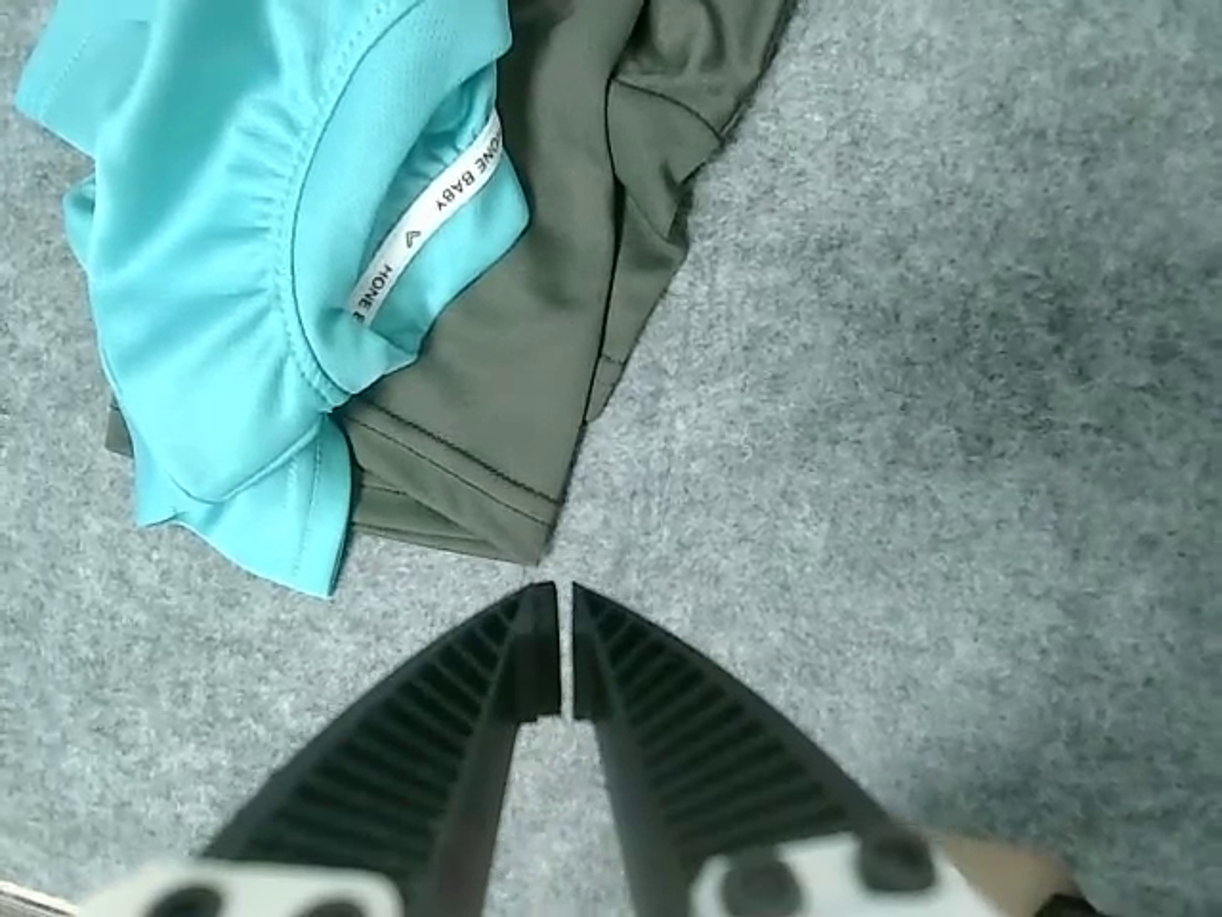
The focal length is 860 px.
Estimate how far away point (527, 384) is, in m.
0.238
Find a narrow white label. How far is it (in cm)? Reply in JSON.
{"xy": [424, 214], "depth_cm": 22.3}
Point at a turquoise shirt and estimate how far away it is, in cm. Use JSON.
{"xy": [231, 251], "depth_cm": 21.0}
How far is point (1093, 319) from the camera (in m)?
0.216
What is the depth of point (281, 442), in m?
0.224
